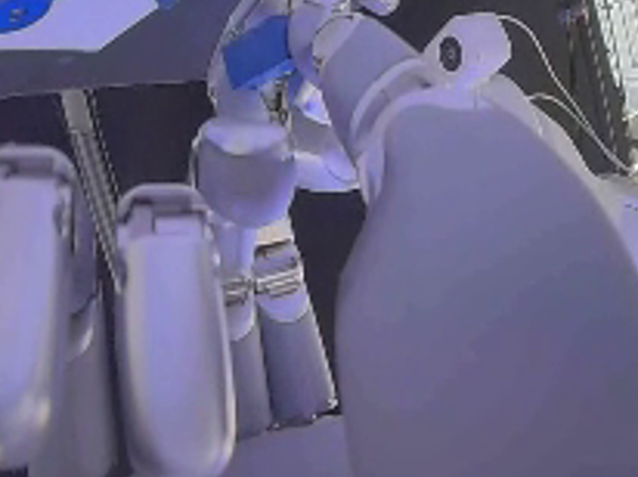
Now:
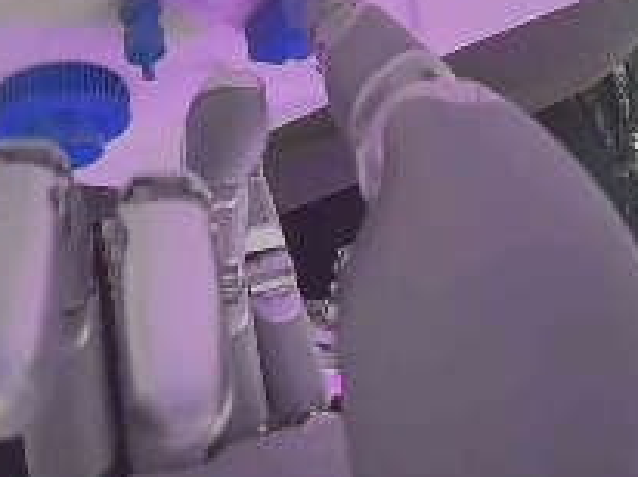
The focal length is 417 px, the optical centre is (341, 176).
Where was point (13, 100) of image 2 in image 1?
out of view
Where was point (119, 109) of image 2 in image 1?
out of view
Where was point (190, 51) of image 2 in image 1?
out of view
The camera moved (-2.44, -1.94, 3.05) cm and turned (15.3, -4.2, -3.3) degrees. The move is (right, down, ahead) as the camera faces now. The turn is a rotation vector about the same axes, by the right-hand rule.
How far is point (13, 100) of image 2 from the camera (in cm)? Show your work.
In image 1: out of view, so can't triangulate
Depth by eye ≈ 12.6 cm
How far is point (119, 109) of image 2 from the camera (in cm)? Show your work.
In image 1: out of view, so can't triangulate
Depth by eye ≈ 15.8 cm
